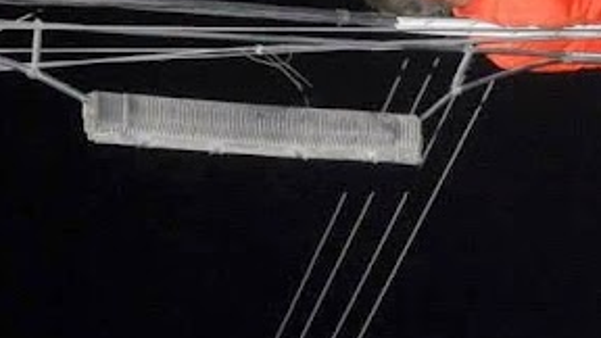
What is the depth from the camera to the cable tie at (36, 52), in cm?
822.7
